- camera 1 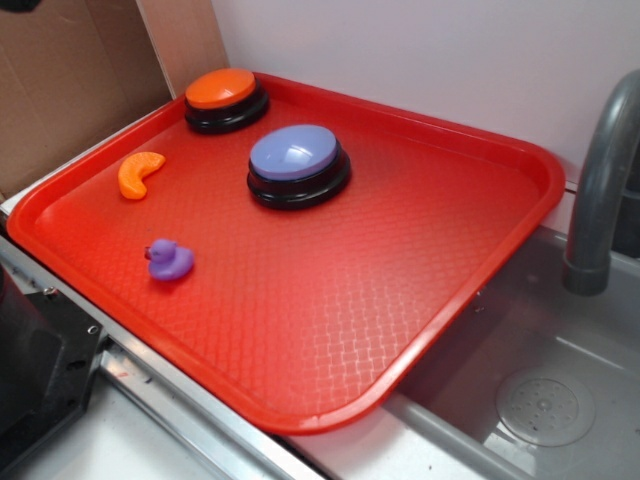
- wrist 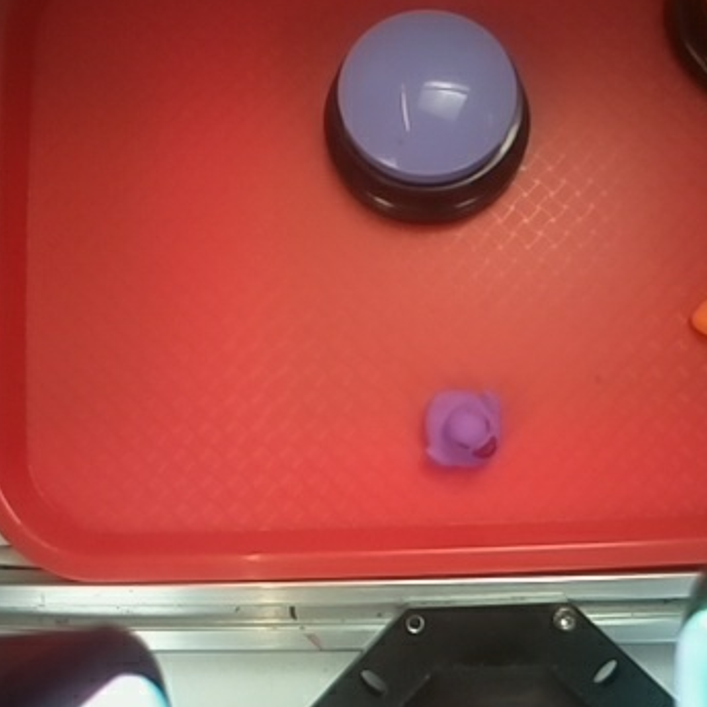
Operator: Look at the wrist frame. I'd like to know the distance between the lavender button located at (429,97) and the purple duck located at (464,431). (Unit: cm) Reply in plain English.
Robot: About 13.1 cm, straight-line.
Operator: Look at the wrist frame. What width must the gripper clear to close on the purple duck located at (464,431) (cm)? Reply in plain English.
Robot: Something like 3.1 cm.
